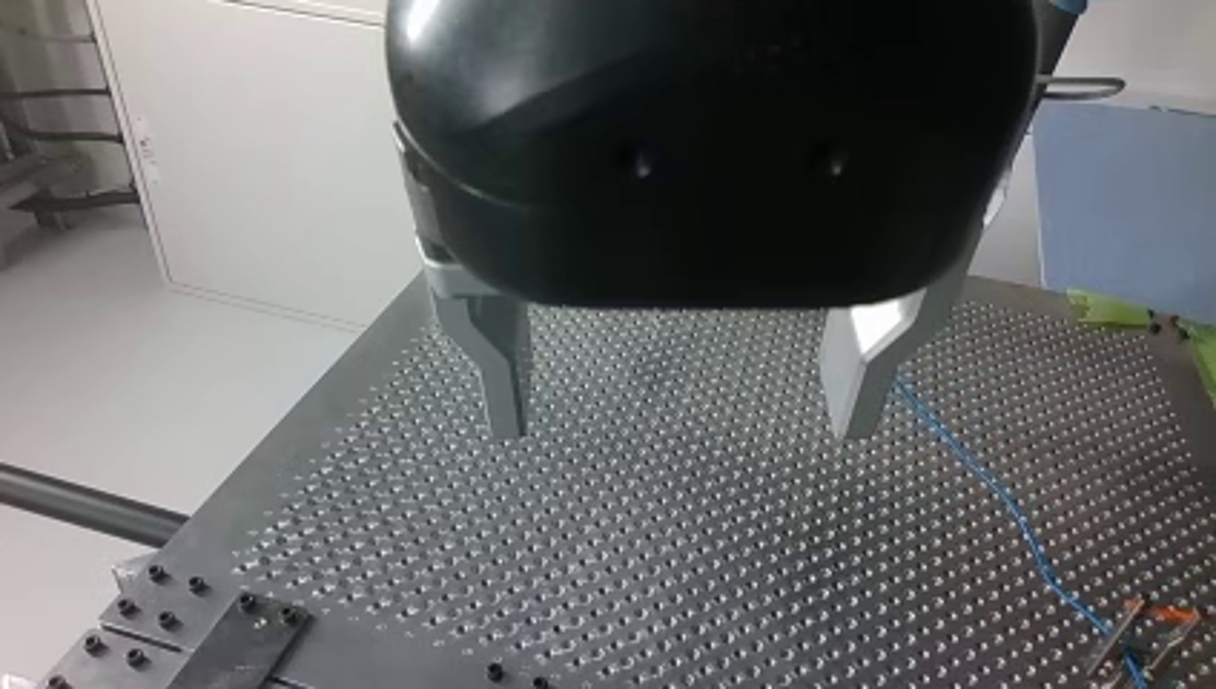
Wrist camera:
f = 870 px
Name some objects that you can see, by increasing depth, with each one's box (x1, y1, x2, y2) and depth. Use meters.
black metal bracket: [40, 557, 310, 689], 0.557 m
blue cable: [895, 379, 1147, 689], 0.816 m
blue panel: [1032, 103, 1216, 324], 1.166 m
white cabinet: [92, 0, 419, 324], 1.788 m

